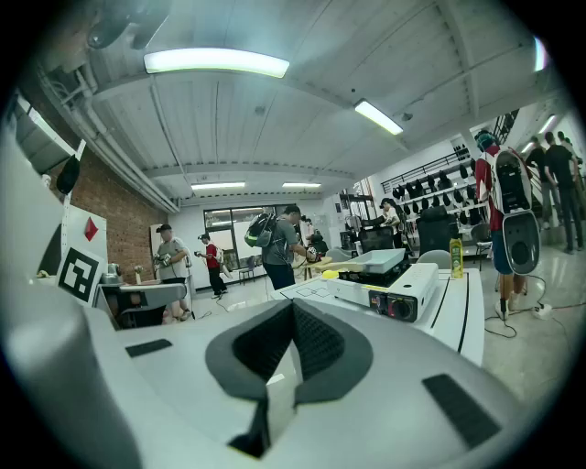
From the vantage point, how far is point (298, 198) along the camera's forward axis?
488.9cm

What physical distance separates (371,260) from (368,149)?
335.2 cm

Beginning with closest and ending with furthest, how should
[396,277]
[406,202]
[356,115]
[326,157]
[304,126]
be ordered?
[396,277]
[356,115]
[304,126]
[406,202]
[326,157]

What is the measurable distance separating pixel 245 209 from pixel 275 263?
3428mm

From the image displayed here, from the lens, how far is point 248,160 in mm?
2600

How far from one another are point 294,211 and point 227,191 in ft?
10.049

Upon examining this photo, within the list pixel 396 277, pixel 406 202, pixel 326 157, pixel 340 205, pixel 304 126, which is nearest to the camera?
pixel 396 277

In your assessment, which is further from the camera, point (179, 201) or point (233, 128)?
point (179, 201)

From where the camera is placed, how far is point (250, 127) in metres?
1.759

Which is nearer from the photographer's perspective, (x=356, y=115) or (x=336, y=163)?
(x=356, y=115)

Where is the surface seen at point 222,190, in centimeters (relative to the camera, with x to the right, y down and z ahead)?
(-201.0, -126.3, 365.0)

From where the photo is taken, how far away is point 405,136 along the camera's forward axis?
2.165 meters

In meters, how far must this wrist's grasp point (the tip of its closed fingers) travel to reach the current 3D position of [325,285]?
0.632

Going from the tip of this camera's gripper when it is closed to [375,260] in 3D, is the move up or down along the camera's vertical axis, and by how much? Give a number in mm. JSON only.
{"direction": "down", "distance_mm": 57}

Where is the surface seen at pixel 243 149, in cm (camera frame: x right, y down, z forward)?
(-90.7, -156.1, 222.6)

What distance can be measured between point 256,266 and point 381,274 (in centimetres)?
402.6

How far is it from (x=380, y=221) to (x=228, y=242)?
13.204ft

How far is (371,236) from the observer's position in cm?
179.4

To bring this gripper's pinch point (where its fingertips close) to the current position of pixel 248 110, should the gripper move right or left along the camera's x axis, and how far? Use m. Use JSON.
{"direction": "left", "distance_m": 0.581}

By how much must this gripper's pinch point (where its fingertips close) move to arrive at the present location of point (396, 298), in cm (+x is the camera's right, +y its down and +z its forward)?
(25.8, 10.1, 16.5)

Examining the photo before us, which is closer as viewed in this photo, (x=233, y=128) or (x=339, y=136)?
(x=233, y=128)

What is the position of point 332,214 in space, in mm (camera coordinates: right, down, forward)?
(1536, -756, 5110)

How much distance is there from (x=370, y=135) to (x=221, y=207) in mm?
4416

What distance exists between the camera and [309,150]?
2631mm

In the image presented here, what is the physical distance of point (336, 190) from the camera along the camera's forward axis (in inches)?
179.94

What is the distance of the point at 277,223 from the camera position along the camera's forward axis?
150.3cm

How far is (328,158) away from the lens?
2.987 meters
